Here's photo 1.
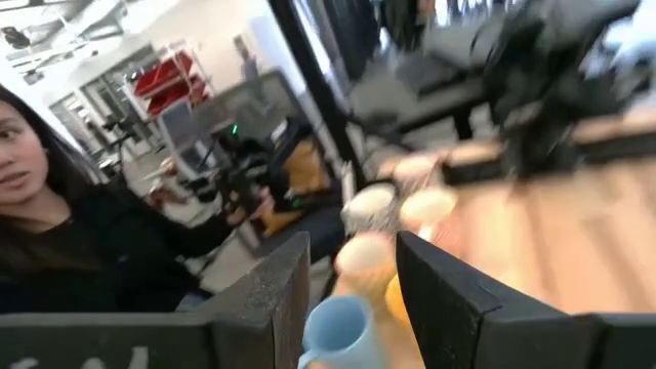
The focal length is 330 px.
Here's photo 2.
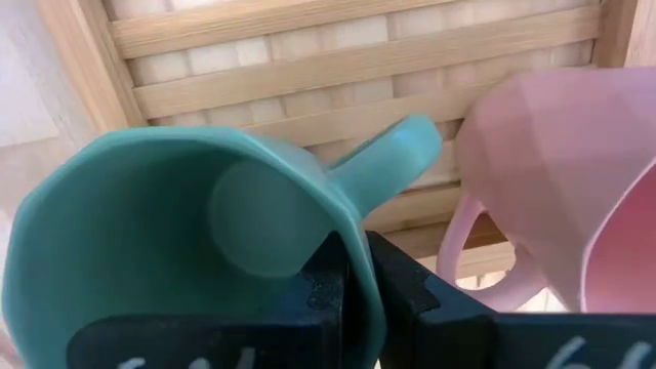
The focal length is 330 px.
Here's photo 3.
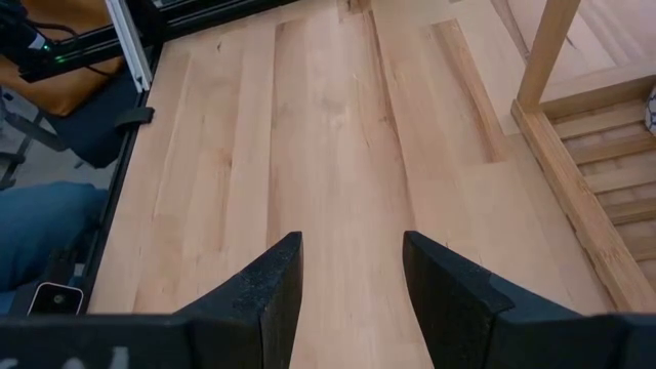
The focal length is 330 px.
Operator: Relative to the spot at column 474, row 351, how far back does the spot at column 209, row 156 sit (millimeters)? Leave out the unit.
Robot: 320
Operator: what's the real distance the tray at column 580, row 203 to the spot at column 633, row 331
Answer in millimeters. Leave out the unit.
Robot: 243
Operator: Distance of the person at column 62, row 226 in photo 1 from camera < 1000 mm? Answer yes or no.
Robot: yes
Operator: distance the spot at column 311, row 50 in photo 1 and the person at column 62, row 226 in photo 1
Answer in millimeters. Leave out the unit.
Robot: 583
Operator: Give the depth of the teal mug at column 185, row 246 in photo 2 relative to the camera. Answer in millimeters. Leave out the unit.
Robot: 133
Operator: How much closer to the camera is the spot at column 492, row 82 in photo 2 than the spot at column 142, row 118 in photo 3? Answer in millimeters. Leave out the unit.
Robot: 288
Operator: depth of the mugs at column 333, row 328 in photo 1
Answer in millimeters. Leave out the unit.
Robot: 439
